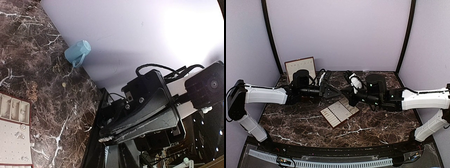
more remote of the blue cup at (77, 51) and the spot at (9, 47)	the blue cup at (77, 51)
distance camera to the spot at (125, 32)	23.5 inches
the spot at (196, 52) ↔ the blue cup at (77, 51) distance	26.7 inches
